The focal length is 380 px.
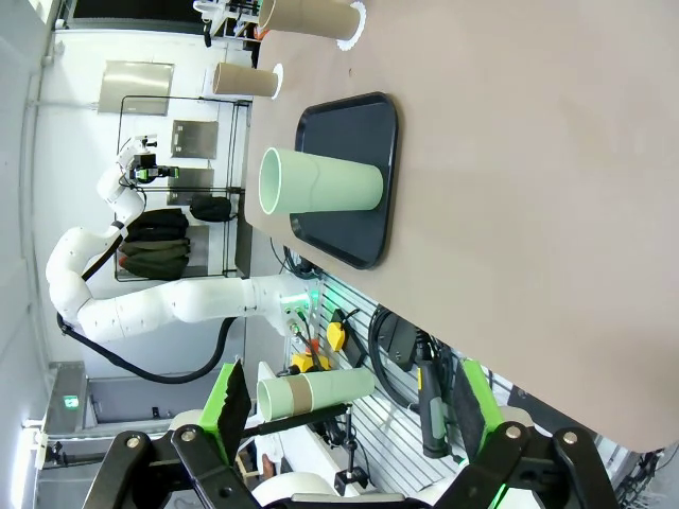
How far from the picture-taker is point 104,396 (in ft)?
13.568

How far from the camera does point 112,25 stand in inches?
117.79

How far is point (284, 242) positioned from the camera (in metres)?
0.873

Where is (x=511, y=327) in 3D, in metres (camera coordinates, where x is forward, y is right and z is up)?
(0.355, 0.171, -0.061)

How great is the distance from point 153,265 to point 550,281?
13.794 feet

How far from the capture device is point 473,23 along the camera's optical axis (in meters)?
0.362

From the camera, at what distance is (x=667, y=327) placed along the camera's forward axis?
21.5cm

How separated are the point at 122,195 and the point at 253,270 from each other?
10.318 ft

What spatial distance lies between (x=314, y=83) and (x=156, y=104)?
378.2cm

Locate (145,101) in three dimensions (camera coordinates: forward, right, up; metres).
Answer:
(3.548, -2.137, 1.800)

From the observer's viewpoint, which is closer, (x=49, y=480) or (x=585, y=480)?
(x=585, y=480)

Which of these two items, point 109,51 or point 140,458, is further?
point 109,51

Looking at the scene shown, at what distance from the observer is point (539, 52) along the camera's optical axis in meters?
0.298

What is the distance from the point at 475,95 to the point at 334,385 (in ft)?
2.033

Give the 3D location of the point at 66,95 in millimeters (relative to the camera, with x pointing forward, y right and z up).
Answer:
(3084, -2971, 1835)

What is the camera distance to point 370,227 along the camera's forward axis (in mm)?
564

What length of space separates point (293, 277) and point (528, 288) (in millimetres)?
803

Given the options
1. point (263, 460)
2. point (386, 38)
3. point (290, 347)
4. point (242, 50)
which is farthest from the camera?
point (242, 50)

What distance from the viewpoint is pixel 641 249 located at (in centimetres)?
23.6

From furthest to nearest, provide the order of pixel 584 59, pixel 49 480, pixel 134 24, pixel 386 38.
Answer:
pixel 134 24 > pixel 49 480 > pixel 386 38 > pixel 584 59

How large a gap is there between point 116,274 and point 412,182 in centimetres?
433.3

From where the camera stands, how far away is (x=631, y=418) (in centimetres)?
23.6

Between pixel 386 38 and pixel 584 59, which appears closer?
pixel 584 59
